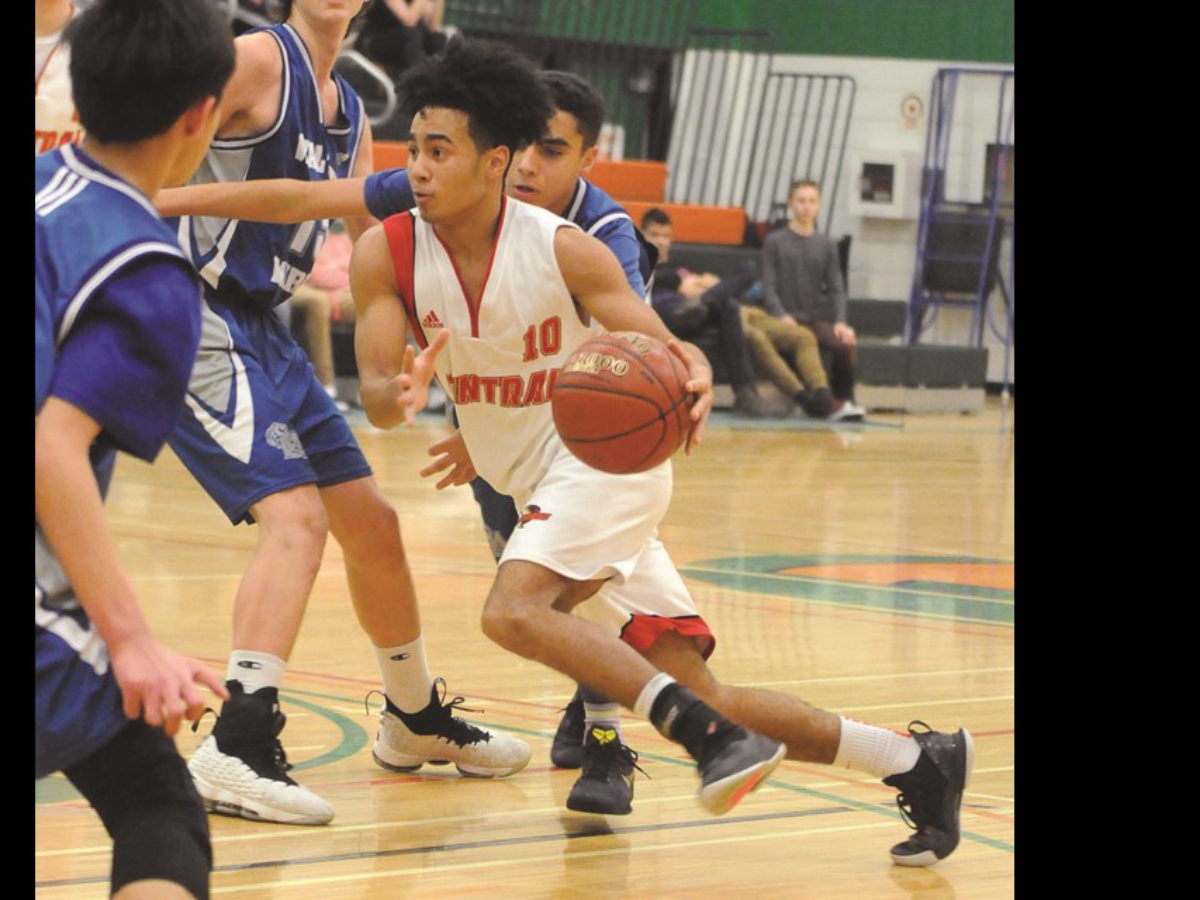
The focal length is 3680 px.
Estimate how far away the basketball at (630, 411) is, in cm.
701.9
